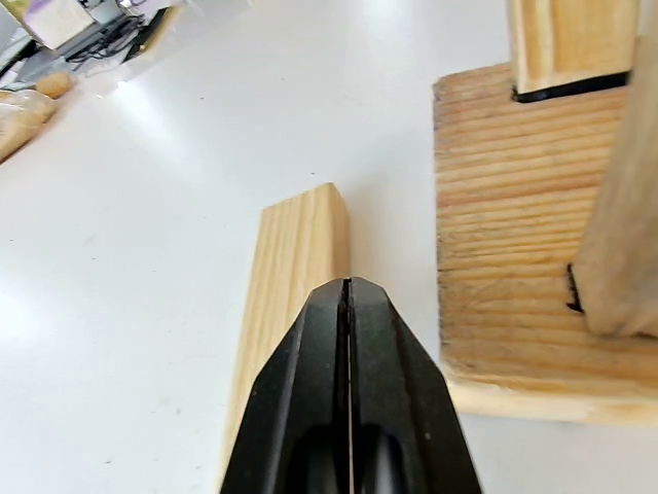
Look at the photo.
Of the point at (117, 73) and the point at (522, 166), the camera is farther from the point at (117, 73).
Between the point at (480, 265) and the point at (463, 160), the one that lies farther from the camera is the point at (463, 160).
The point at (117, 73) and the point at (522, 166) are 499 mm apart.
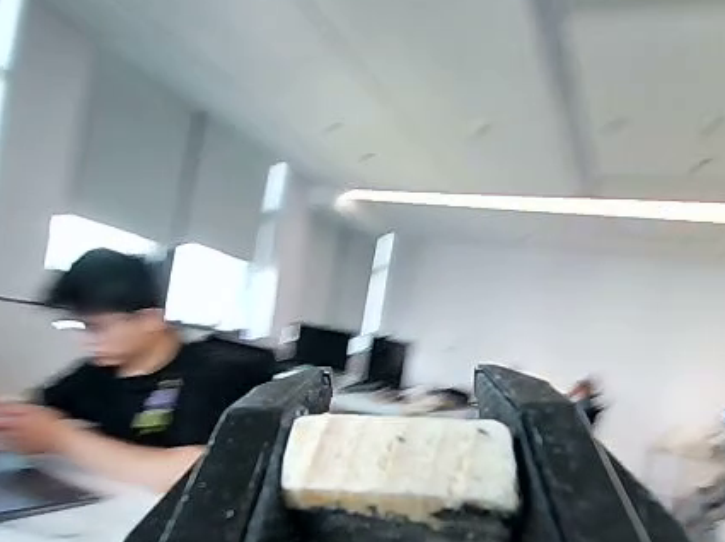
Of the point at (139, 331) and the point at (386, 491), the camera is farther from the point at (139, 331).
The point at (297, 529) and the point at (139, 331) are 1190 mm apart.
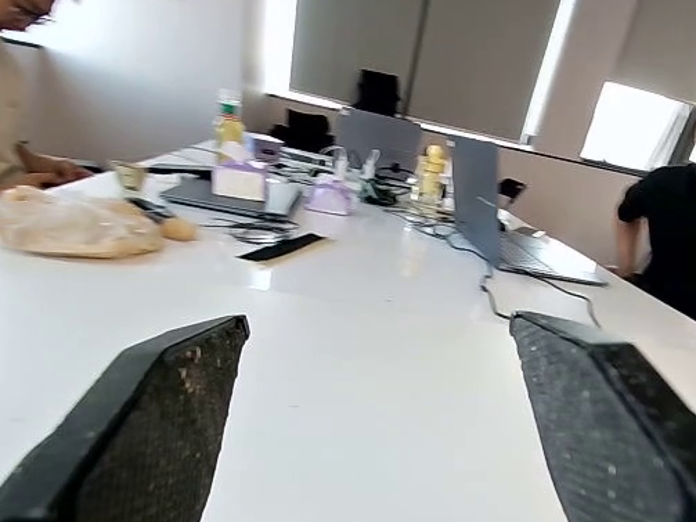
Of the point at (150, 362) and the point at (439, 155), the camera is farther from the point at (439, 155).
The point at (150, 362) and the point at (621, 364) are 74 mm apart.
